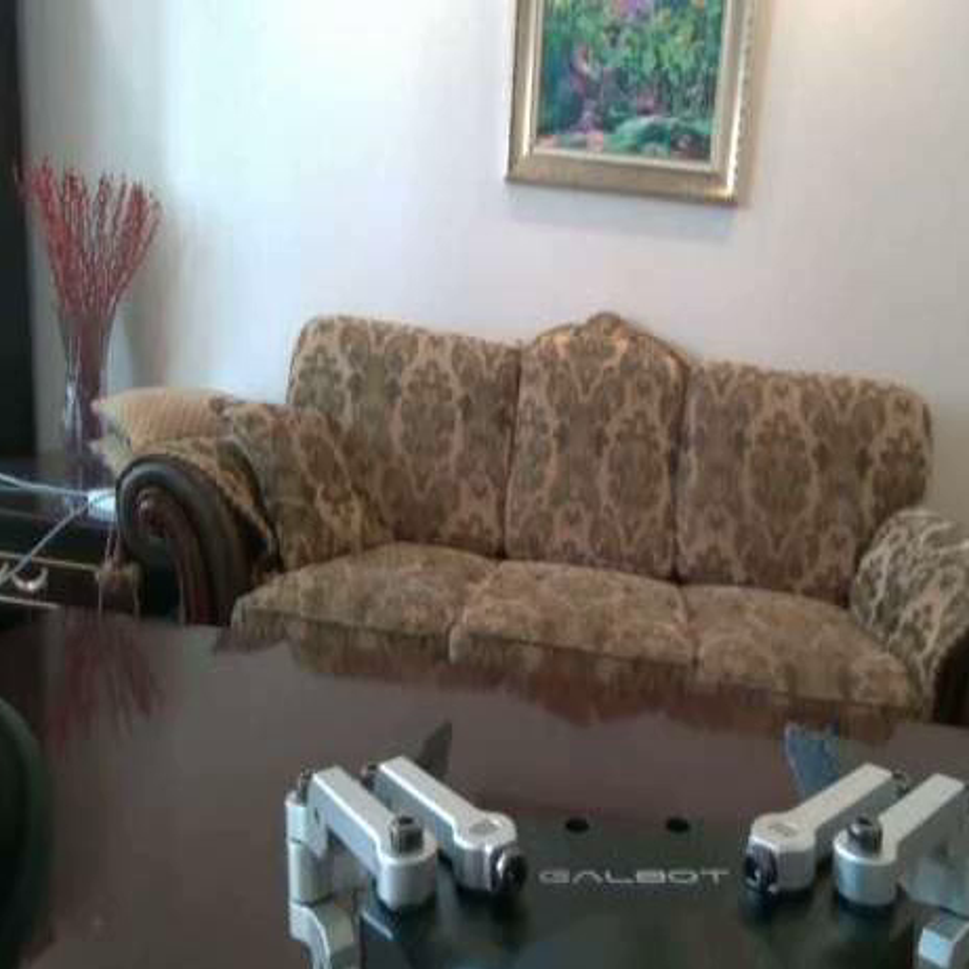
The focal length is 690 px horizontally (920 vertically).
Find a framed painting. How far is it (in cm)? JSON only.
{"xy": [627, 85], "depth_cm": 233.6}
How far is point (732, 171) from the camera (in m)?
2.338
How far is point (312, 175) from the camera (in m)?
2.472
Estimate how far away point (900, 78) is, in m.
2.275
